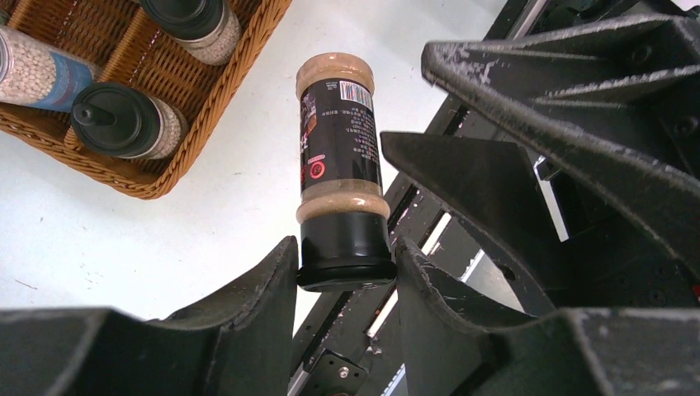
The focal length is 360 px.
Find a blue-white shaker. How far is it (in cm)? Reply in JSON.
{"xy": [33, 75], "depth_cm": 28.3}
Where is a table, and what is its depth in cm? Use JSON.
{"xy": [100, 247], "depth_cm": 42.7}
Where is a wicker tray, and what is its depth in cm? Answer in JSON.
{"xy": [153, 188], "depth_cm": 36.4}
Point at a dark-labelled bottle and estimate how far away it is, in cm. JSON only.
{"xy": [340, 148], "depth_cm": 14.7}
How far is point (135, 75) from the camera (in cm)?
38.9
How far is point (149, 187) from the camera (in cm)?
36.3
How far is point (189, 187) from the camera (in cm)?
42.8
